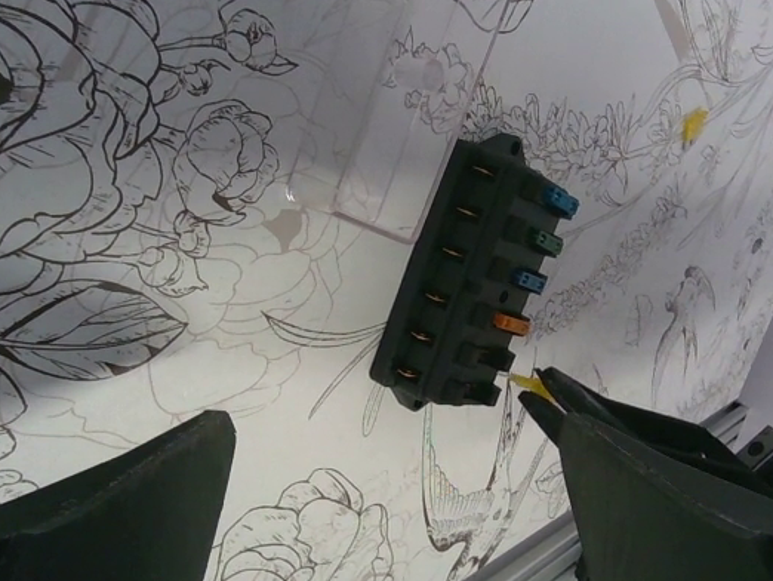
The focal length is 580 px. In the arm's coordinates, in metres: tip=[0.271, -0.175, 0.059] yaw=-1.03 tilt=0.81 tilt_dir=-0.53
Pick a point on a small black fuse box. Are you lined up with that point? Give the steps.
Small black fuse box: at (487, 233)
Where the gripper would land if it went straight down: (264, 346)
Error right in the image ≈ 0.081 m
Error up in the image ≈ 0.024 m
Image right, in the arm's axes = (cos(yaw), sin(yaw)) = (cos(-1.03), sin(-1.03)) = (0.515, -0.857)
Image up, in the arm's axes = (-sin(yaw), cos(yaw)) = (0.857, 0.515)
Move = error right * image right + error up * image up = 0.081 * (0.515, -0.857) + 0.024 * (0.857, 0.515) = (0.062, -0.057) m
New position = tip + move = (0.271, -0.175) + (0.062, -0.057) = (0.333, -0.232) m
Length of the move = sqrt(0.062^2 + (-0.057)^2) = 0.084 m
Lined up (within 0.02 m)? 0.084 >= 0.02, so no
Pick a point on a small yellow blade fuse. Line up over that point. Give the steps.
Small yellow blade fuse: at (695, 120)
Where the gripper would land if it went straight down: (264, 346)
Error right in the image ≈ 0.284 m
Error up in the image ≈ 0.040 m
Image right, in the arm's axes = (cos(yaw), sin(yaw)) = (cos(-1.03), sin(-1.03)) = (0.515, -0.857)
Image up, in the arm's axes = (-sin(yaw), cos(yaw)) = (0.857, 0.515)
Move = error right * image right + error up * image up = 0.284 * (0.515, -0.857) + 0.040 * (0.857, 0.515) = (0.181, -0.223) m
New position = tip + move = (0.271, -0.175) + (0.181, -0.223) = (0.452, -0.398) m
Length of the move = sqrt(0.181^2 + (-0.223)^2) = 0.287 m
Lined up before the move (within 0.02 m)? 0.287 >= 0.02, so no
